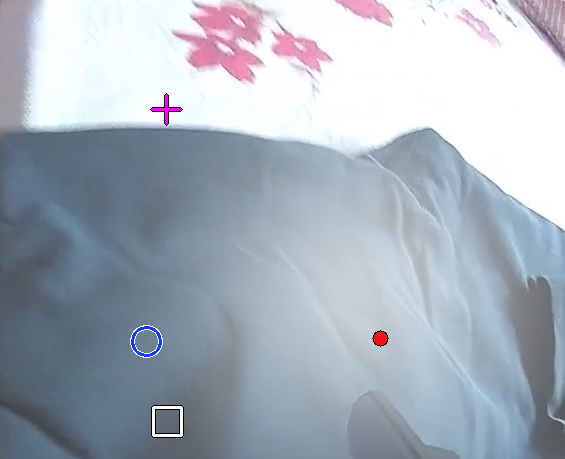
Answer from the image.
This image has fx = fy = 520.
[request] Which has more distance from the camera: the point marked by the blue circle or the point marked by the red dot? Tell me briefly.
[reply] I'd go with the point marked by the red dot.
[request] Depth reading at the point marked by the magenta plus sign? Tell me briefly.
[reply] 26.2cm, roughly.
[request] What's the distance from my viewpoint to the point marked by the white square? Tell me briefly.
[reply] 15.0cm, roughly.
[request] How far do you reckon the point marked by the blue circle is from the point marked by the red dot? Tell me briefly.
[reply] About 10.3cm apart.
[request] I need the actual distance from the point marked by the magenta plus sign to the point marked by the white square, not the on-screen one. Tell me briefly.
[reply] Straight line: 16.8cm.
